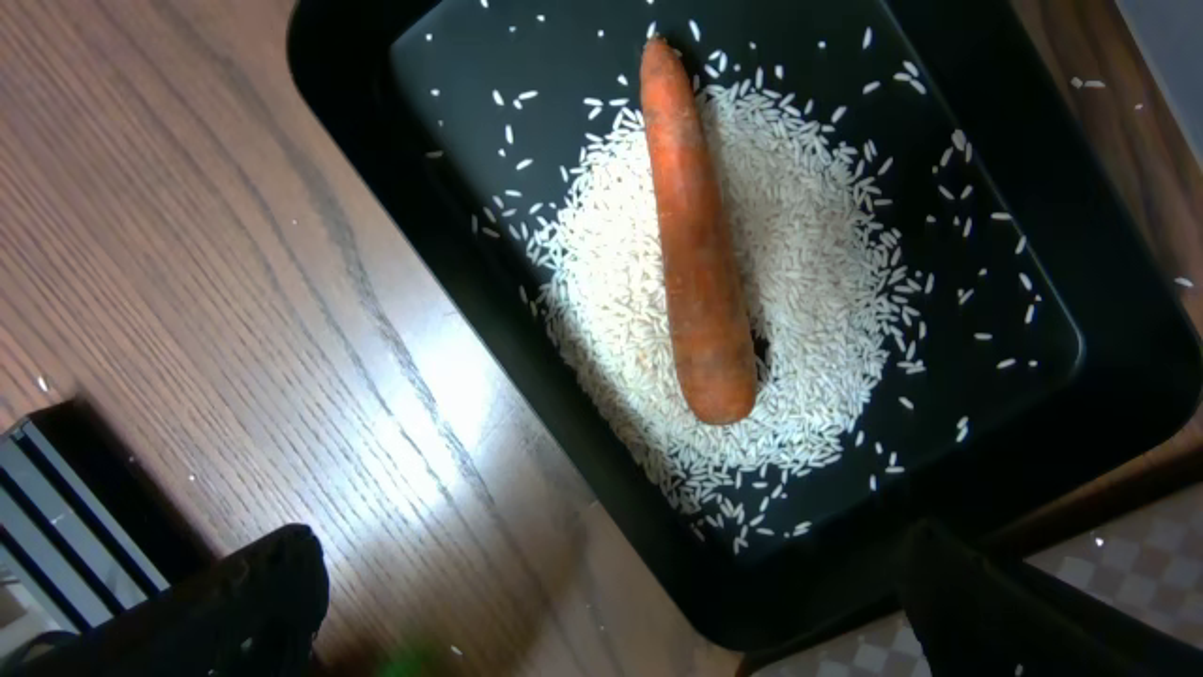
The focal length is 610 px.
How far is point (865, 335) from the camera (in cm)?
23.0
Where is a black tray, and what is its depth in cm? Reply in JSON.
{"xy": [1113, 345], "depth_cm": 21.4}
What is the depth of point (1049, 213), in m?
0.20
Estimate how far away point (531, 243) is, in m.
0.23
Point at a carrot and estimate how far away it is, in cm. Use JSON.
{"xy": [707, 316], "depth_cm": 20.9}
